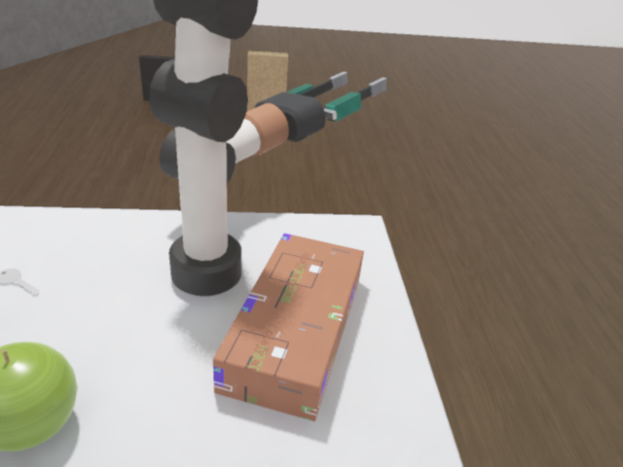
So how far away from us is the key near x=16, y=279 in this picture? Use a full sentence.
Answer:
The picture puts the key near x=16, y=279 at a depth of 20.0 in.
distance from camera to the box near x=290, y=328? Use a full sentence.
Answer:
The range from the camera to the box near x=290, y=328 is 17.1 in.
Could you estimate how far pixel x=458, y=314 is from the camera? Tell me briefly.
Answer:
The z-distance from the camera to pixel x=458, y=314 is 72.9 in.
